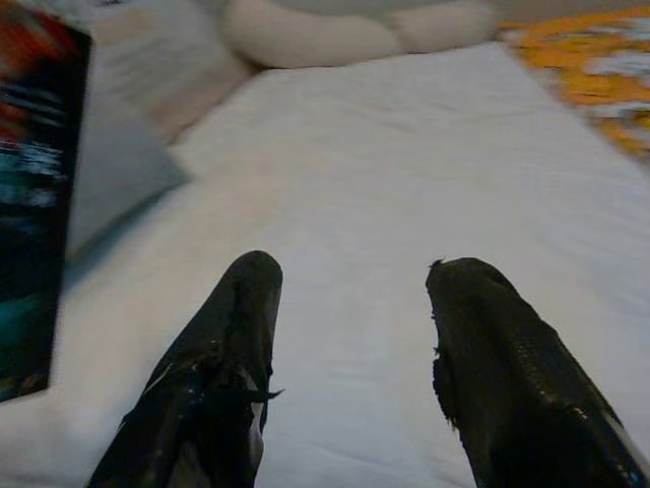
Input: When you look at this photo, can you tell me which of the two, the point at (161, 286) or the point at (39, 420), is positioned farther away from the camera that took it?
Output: the point at (161, 286)
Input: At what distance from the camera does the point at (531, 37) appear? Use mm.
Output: 1043 mm
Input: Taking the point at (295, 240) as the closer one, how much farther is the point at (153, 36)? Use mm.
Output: 411 mm
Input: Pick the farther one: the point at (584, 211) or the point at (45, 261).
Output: the point at (584, 211)
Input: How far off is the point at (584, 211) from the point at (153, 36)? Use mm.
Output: 895 mm
